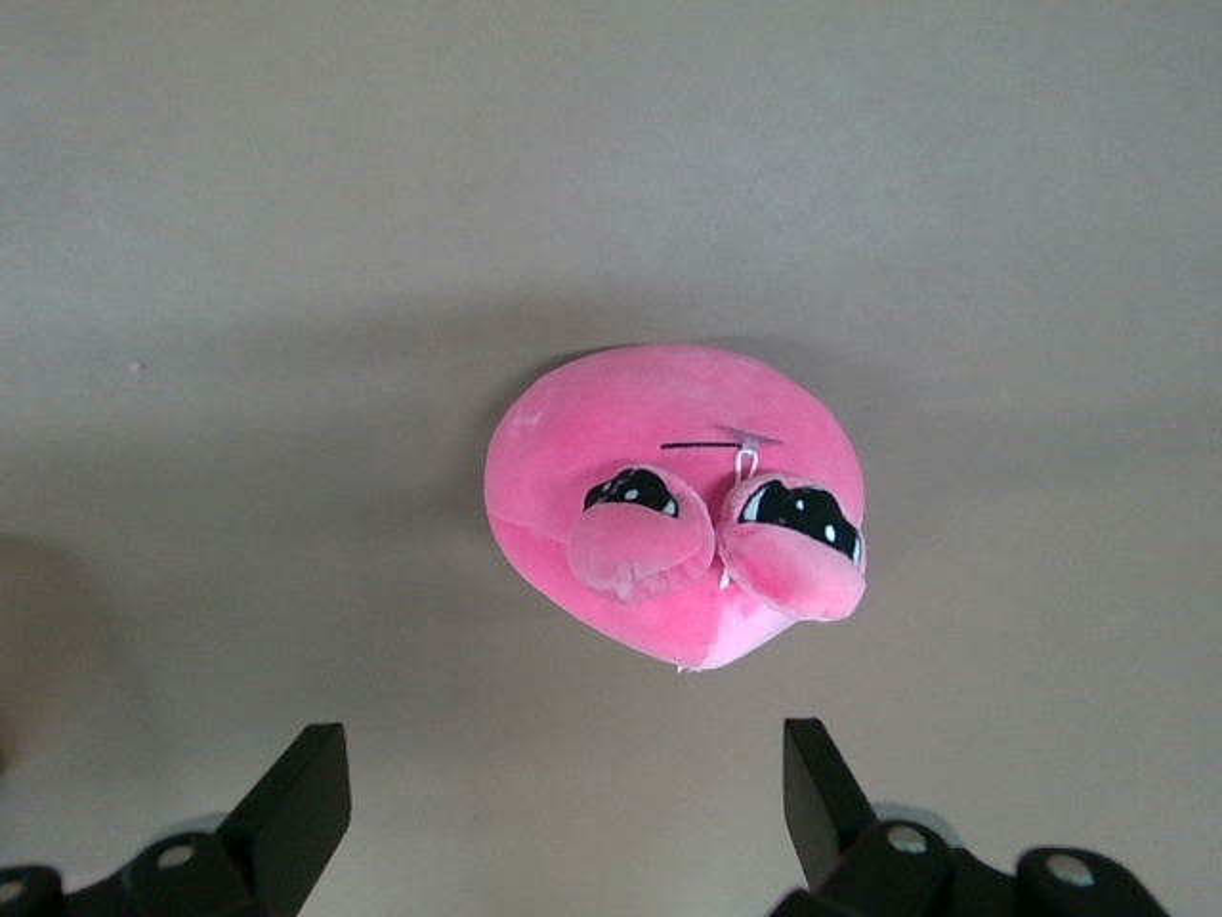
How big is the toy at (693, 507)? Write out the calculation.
Actual size: about 17.7 cm
Endpoints: (487, 507), (863, 507)
Size in pixels = 863 - 487 = 376 px
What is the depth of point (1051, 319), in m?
0.411
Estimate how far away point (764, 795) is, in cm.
50.2
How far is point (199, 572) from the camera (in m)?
0.460
